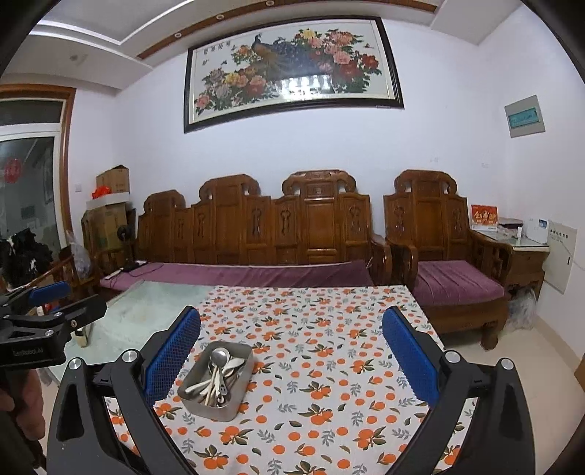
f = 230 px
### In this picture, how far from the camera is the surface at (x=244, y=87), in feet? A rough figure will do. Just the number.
5

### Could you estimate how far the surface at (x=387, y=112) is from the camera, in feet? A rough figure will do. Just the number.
4

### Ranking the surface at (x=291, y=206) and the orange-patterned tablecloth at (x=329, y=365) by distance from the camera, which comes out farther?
surface at (x=291, y=206)

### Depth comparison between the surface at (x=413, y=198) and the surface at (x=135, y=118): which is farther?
surface at (x=135, y=118)

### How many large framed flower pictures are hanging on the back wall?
There is one large framed flower picture on the back wall.

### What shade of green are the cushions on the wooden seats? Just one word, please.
Purple

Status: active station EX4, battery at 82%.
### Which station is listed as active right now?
Station EX4

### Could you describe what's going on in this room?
A gripper reaches in over a table covered with a floral cloth, where a gray container of utensils sits. Behind it, carved wooden seating with purple cushions lines a white wall. A large framed flower picture hangs high above the seats.

